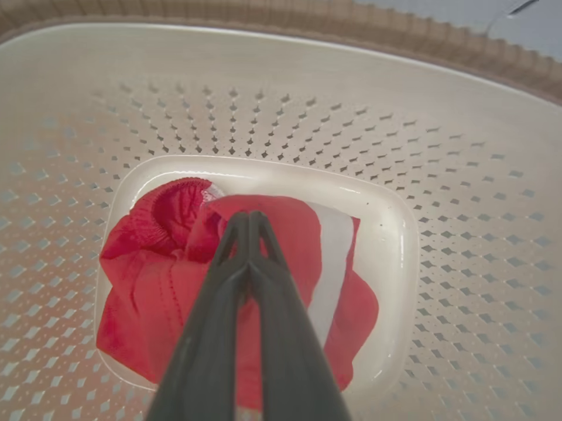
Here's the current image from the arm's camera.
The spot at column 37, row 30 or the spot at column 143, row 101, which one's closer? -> spot at column 37, row 30
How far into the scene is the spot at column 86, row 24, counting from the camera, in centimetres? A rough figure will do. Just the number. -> 9
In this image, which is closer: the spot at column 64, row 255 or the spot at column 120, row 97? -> spot at column 120, row 97
